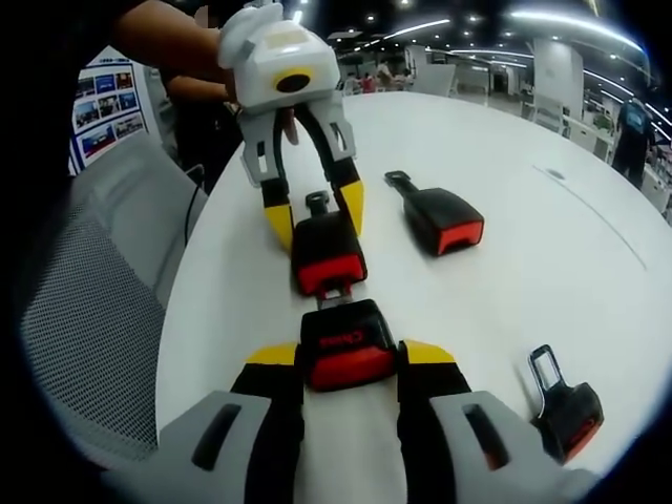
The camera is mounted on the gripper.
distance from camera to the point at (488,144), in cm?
about 36.4 cm
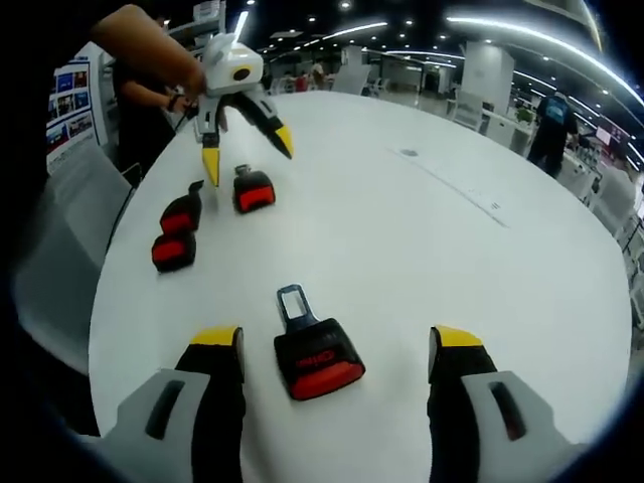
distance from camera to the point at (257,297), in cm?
about 17.5 cm
